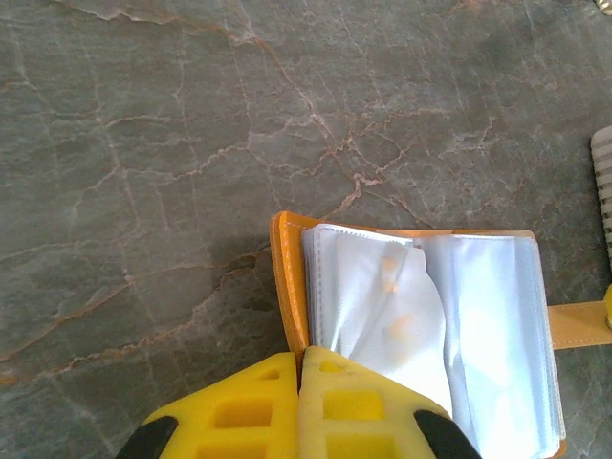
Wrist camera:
* **nearer to lens (pixel (54,398) / pixel (499,86)):** Pixel (54,398).
* **lens-to-pixel (55,407) distance:** 3.5 in.
* **pixel (468,297) depth estimate:** 5.9 in.
* **which farther pixel (363,200) vs pixel (163,17):** Pixel (363,200).
* **camera range to pixel (169,290):** 4.2 in.
